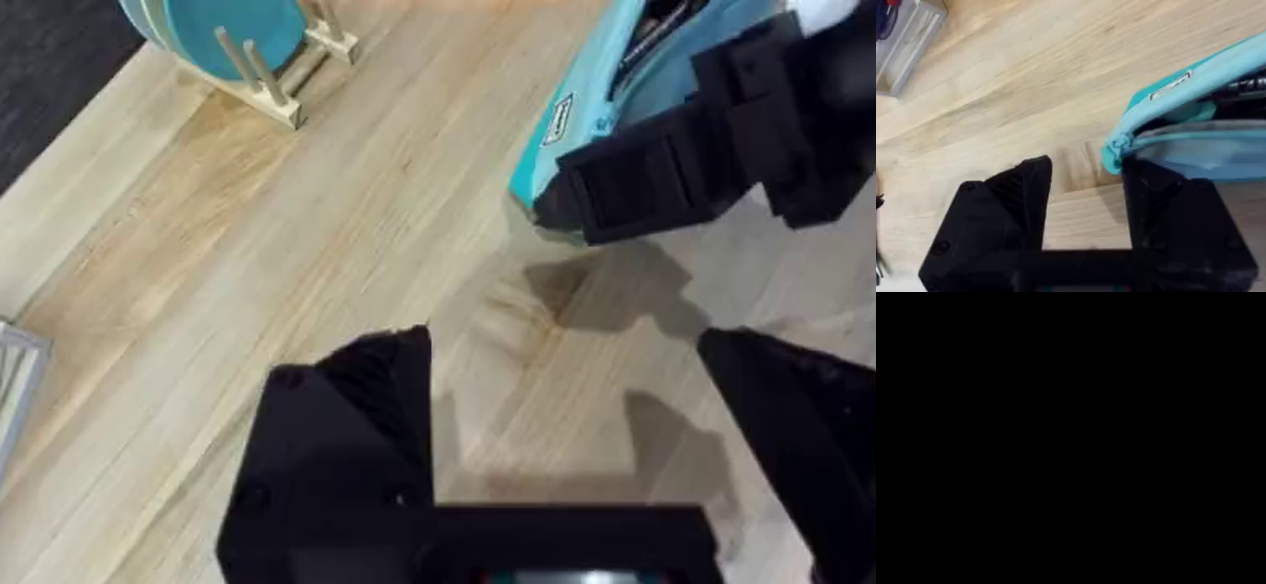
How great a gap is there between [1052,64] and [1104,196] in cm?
15.2

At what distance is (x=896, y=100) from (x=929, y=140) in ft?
0.401

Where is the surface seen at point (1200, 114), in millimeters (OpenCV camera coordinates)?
(89, -21, 199)

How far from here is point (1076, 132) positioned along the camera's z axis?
0.301m

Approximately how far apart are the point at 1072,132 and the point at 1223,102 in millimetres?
148

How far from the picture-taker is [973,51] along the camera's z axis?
39.8 cm

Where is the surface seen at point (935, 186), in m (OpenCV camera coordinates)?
(-0.194, 0.059, 0.438)

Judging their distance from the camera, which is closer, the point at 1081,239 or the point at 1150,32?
the point at 1150,32

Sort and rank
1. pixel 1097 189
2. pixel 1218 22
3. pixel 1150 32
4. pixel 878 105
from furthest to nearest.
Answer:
1. pixel 878 105
2. pixel 1097 189
3. pixel 1150 32
4. pixel 1218 22

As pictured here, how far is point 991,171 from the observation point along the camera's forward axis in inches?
14.64

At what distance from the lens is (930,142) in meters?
0.449

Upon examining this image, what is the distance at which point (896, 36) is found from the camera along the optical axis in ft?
1.460

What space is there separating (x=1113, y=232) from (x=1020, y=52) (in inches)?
8.90

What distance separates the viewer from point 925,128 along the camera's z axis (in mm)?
456

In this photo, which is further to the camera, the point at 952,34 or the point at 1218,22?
the point at 952,34

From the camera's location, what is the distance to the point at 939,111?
438 mm

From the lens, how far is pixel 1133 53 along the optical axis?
0.876ft

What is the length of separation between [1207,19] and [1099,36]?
3.94 inches

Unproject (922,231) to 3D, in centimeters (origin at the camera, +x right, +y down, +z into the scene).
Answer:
(-22.0, 12.8, 45.3)

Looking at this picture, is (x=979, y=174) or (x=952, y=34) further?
(x=952, y=34)

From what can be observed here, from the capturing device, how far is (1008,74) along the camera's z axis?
14.13 inches

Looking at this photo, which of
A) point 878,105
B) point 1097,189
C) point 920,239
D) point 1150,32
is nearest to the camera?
point 1150,32

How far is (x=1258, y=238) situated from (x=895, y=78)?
53.5 cm
